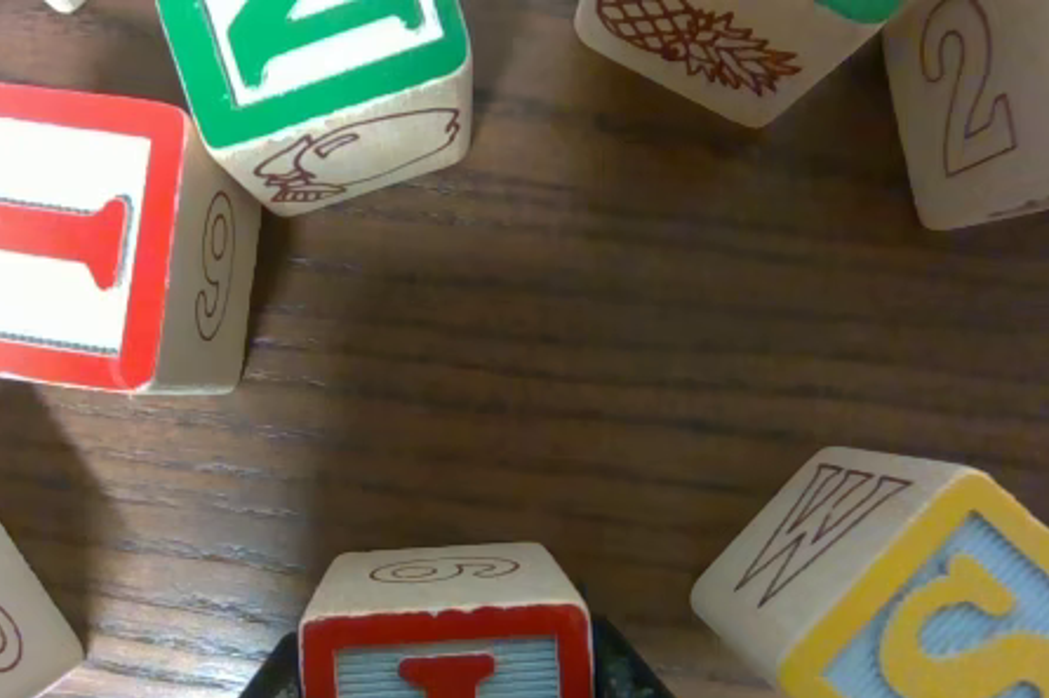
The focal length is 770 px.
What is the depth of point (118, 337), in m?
0.080
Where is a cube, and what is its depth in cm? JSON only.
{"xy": [899, 598], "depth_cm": 7.6}
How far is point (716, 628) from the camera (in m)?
0.096
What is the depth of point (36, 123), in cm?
7.9
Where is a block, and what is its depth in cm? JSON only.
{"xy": [78, 224], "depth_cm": 7.9}
